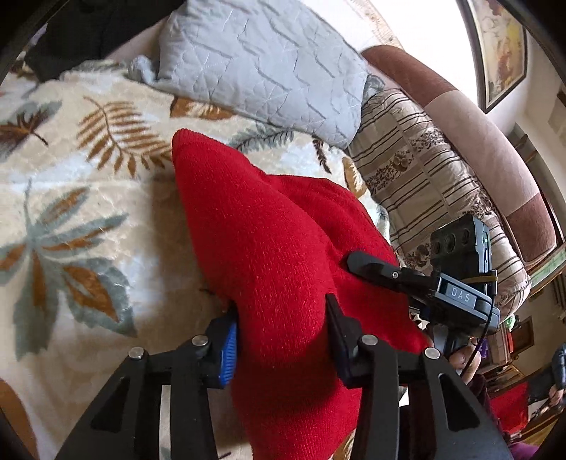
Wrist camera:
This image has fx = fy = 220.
Query: Quick sanity check: the surface at (247, 351) more than 7.1 cm out from the camera?
(1) Yes
(2) No
Result: 1
Query: When you look at this picture and think about how far things are from the camera, which would you say is nearer, the surface at (393, 358) or the surface at (396, 251)?
(1) the surface at (396, 251)
(2) the surface at (393, 358)
Result: 2
Query: In terms of distance to the camera, which is greater: the surface at (391, 226) or the surface at (321, 131)?
(1) the surface at (391, 226)
(2) the surface at (321, 131)
Result: 1
Query: Camera-wise, the surface at (130, 271) or the surface at (315, 409), which is closer?
(1) the surface at (130, 271)
(2) the surface at (315, 409)
Result: 2
Query: Please compute the straight-line distance between the surface at (315, 409) and the surface at (130, 271).
(1) 7.8 cm
(2) 30.7 cm
(3) 3.9 cm
(4) 15.5 cm
Result: 4
Query: Checking: how far is the surface at (391, 226) from the surface at (396, 251)?
(1) 7.7 cm
(2) 15.3 cm
Result: 1
